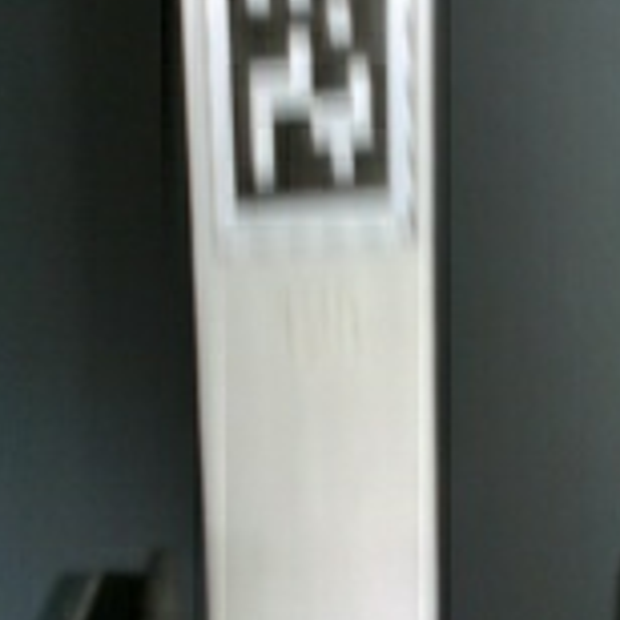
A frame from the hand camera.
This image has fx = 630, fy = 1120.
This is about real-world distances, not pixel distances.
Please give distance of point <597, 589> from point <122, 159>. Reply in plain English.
From point <597, 589> to point <122, 159> it is 3.8 in.
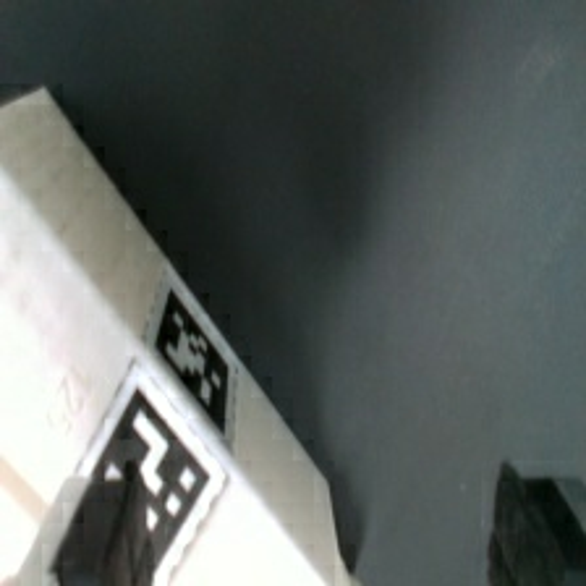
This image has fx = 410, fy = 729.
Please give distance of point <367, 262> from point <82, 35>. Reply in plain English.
From point <367, 262> to point <82, 35> it is 3.1 in.
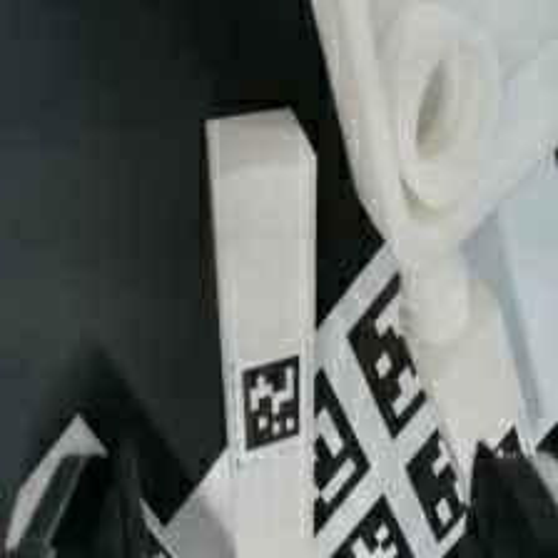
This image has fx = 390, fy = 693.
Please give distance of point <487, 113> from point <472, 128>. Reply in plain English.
From point <487, 113> to point <472, 128> it is 0.2 in.
